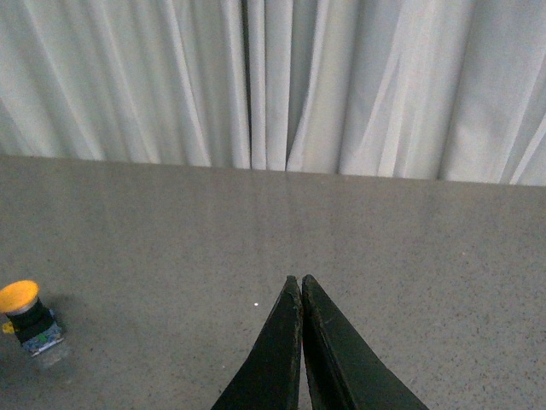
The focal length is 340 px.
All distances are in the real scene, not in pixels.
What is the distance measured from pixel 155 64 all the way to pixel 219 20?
15.8 centimetres

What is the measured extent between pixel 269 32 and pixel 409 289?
43.1 centimetres

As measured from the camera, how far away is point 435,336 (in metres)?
0.35

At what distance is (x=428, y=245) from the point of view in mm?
470

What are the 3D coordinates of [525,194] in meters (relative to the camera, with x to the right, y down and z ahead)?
(0.433, -0.025, 0.577)

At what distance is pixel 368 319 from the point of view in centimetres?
36.7

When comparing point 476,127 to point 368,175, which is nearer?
point 476,127

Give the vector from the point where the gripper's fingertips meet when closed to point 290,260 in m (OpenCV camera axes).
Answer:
(0.015, 0.046, 0.352)

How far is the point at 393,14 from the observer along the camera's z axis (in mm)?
474

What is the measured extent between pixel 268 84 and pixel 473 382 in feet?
1.65

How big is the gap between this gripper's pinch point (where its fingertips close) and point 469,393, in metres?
0.29

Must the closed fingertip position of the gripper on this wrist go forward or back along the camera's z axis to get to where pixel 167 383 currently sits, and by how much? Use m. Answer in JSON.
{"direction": "forward", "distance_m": 0.212}

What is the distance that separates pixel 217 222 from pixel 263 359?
47.6cm

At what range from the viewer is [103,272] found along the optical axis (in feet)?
1.46

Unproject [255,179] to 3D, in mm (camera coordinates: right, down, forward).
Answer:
(-34, -56, 653)

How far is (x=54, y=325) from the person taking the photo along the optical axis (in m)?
0.35

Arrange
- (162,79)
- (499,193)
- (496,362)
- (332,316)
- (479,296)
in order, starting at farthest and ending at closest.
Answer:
(162,79) → (499,193) → (479,296) → (496,362) → (332,316)

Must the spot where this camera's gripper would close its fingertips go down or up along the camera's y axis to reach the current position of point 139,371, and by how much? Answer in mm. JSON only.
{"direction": "down", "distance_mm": 133}

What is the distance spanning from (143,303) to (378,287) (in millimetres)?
278

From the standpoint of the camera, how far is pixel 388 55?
0.51m

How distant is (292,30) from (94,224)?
0.44 metres

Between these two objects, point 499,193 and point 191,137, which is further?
point 191,137

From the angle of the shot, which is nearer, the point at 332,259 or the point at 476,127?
the point at 332,259

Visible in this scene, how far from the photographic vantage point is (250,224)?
0.53m

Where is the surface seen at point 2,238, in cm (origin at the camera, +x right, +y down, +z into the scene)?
(-41.3, 4.5, 51.3)

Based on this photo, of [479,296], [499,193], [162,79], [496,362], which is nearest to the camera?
[496,362]

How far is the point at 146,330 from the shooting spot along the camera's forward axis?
1.189 ft
